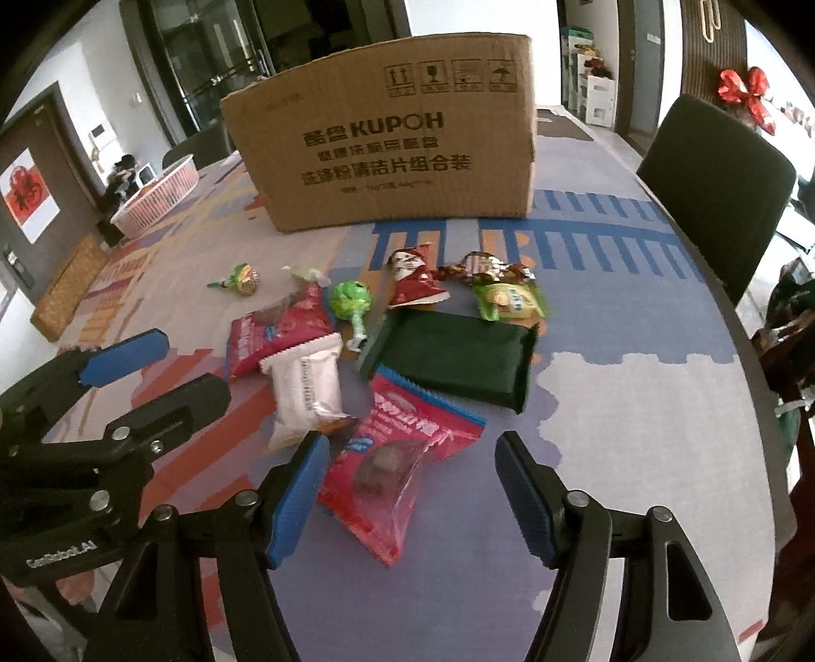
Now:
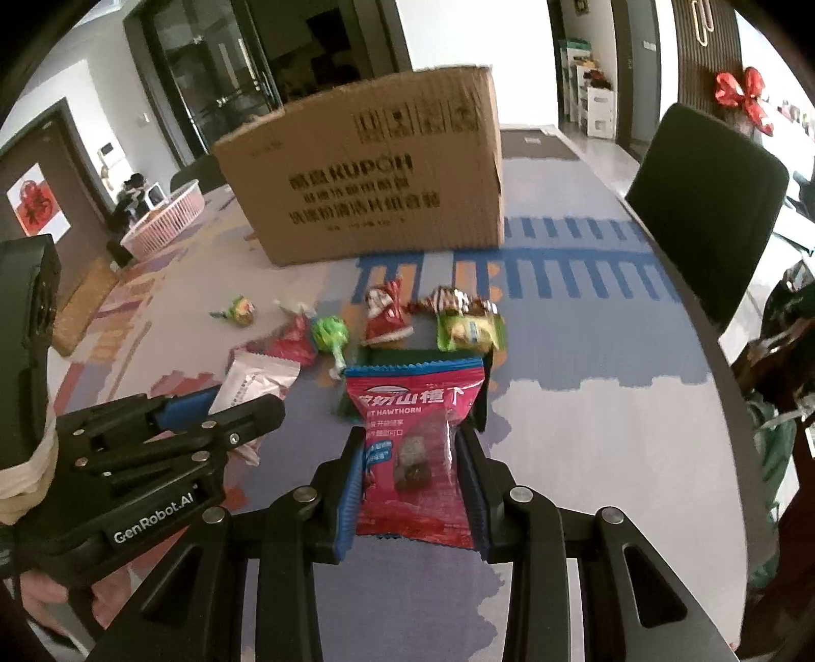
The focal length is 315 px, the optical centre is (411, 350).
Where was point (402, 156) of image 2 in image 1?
[433, 113]
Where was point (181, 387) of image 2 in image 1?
[175, 366]
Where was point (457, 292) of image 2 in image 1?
[492, 257]
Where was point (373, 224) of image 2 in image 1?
[394, 186]
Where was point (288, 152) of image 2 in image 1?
[305, 105]
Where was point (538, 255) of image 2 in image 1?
[566, 228]
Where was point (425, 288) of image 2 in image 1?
[451, 256]
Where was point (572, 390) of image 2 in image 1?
[614, 365]
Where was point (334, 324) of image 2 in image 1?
[356, 289]
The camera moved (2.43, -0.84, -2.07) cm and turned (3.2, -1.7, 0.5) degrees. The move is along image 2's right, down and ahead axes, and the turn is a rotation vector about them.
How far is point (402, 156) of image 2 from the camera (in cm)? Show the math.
Match in image 1: (433, 113)
Lens distortion: too large to triangulate
Depth by eye ≈ 19.0 cm
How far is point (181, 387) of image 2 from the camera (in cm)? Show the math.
Match in image 1: (175, 366)
Lens distortion: too large to triangulate
Depth by eye ≈ 23.4 cm
